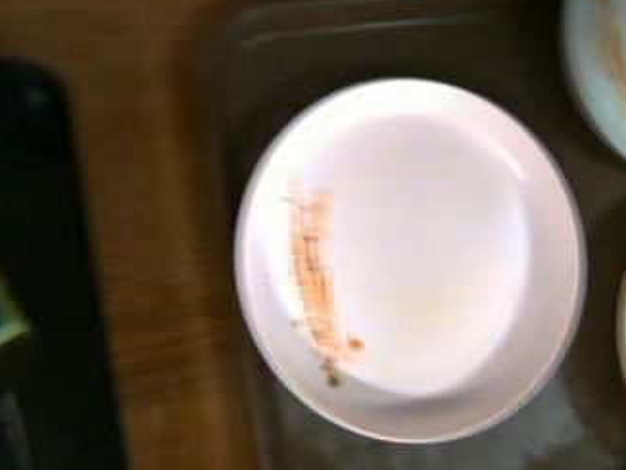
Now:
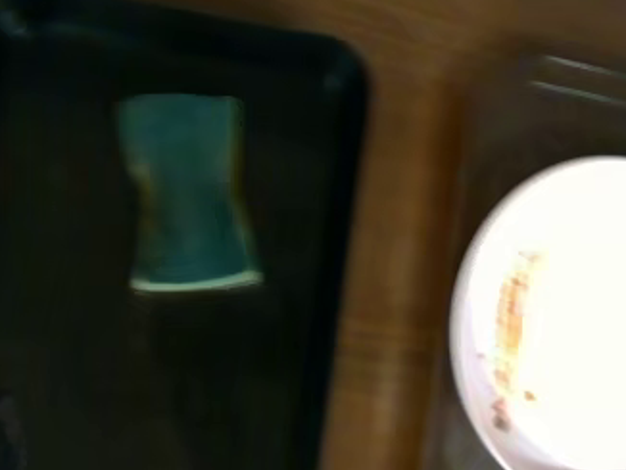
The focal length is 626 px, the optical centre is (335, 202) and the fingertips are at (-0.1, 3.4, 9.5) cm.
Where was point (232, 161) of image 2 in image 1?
out of view
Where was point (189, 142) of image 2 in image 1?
out of view
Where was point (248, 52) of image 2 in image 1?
out of view
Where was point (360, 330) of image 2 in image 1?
[157, 341]
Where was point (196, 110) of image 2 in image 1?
out of view
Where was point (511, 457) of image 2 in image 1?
[352, 414]
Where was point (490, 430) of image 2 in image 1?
[321, 396]
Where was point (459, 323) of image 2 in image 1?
[251, 300]
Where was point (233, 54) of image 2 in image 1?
out of view
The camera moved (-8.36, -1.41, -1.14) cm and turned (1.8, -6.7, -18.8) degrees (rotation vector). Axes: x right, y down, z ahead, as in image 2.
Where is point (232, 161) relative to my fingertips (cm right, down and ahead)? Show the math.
Same point in image 1: out of view, so can't triangulate
Depth by eye ≈ 32.0 cm
Right of the camera = (x - centre x) · depth / focal length = (232 - 335) · 32.0 / 626 = -5.3 cm
Down from the camera = (y - centre y) · depth / focal length = (161 - 202) · 32.0 / 626 = -2.1 cm
From the fingertips = (right, down, depth) - fingertips = (-5.3, -2.1, 32.0) - (-0.1, 3.4, 9.5) = (-5.2, -5.5, 22.5) cm
Between the fingers? no
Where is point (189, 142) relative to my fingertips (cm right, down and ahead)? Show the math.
Same point in image 1: out of view, so can't triangulate
Depth by eye ≈ 31.5 cm
Right of the camera = (x - centre x) · depth / focal length = (189 - 335) · 31.5 / 626 = -7.3 cm
Down from the camera = (y - centre y) · depth / focal length = (142 - 202) · 31.5 / 626 = -3.0 cm
From the fingertips = (right, down, depth) - fingertips = (-7.3, -3.0, 31.5) - (-0.1, 3.4, 9.5) = (-7.2, -6.4, 22.0) cm
Between the fingers? no
